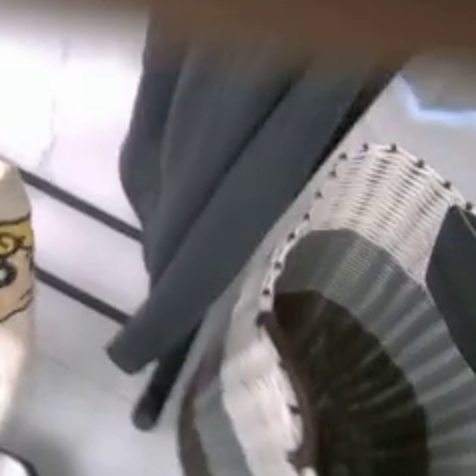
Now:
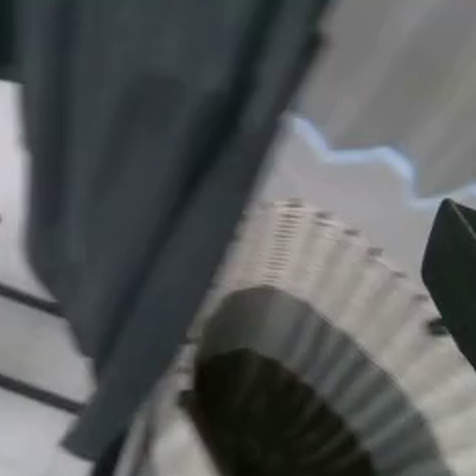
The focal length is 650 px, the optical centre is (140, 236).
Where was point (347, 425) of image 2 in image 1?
[406, 377]
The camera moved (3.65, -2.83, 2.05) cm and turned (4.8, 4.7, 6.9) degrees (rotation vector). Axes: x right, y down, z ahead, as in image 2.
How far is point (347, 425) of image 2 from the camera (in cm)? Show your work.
Match in image 1: (406, 377)
Lens distortion: small
Without the rotation = (406, 377) rotated by (-4.8, -4.7, -6.9) degrees = (368, 400)
Parallax in y = 400 - 425 = -25 px
Pixels from centre = 400 - 236 = 164 px
Depth = (focal length * move down - pixels from centre * move ahead) / parallax = (650 * (-2.83) - 164 * 2.05) / (-25) = (-1839.5 - 336.2) / (-25) = -2175.7 / (-25) = 87.0 cm
